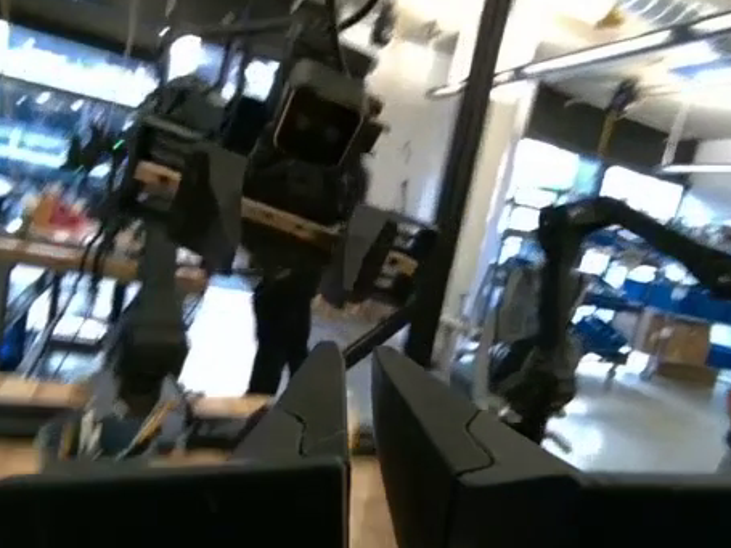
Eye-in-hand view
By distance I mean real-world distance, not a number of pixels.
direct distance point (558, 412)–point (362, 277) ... 67.7 centimeters
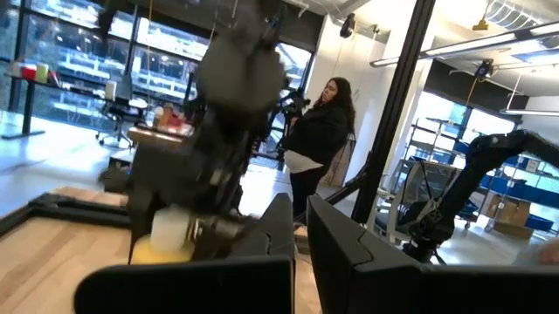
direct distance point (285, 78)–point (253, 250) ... 18.8 centimeters
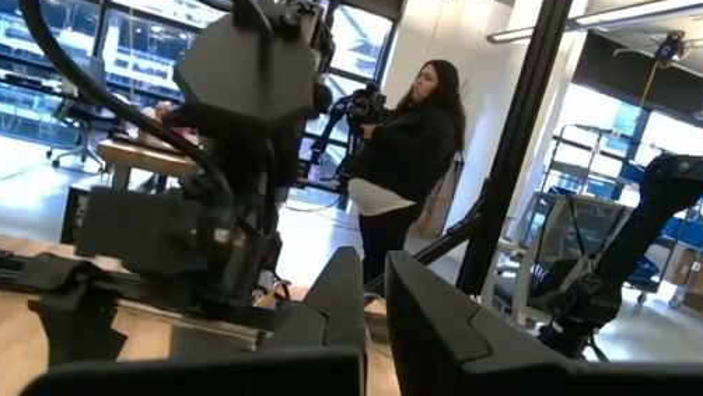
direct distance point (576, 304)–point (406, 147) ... 124.8 centimeters
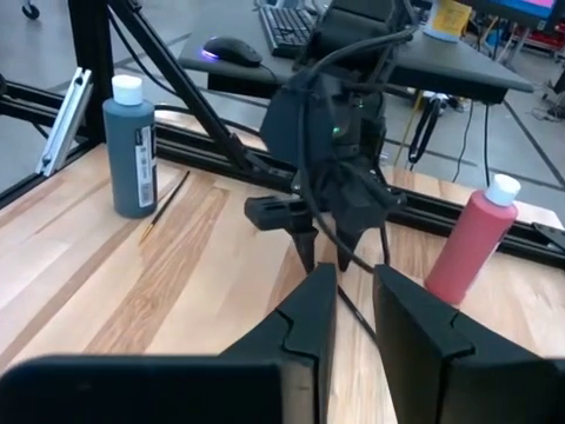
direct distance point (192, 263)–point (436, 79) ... 68.7 centimeters
